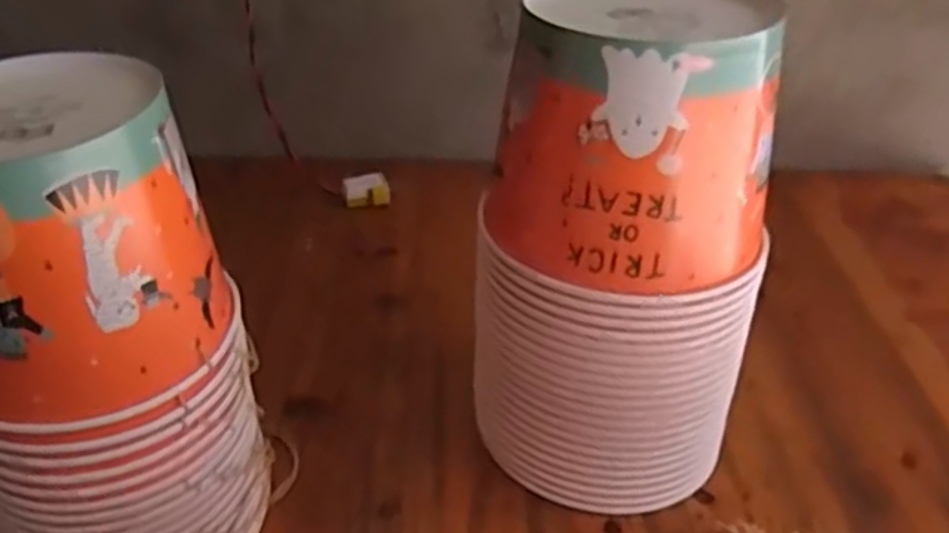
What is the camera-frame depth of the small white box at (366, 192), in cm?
86.3
